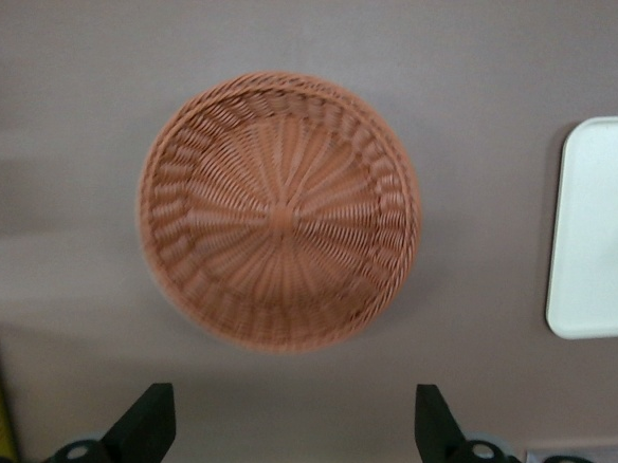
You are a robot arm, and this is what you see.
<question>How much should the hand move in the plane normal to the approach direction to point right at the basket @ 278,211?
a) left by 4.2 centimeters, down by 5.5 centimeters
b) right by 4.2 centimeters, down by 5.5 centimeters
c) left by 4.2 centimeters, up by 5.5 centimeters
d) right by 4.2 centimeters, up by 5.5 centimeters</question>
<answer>c</answer>
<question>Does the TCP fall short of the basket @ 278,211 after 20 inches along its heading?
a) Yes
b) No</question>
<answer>b</answer>
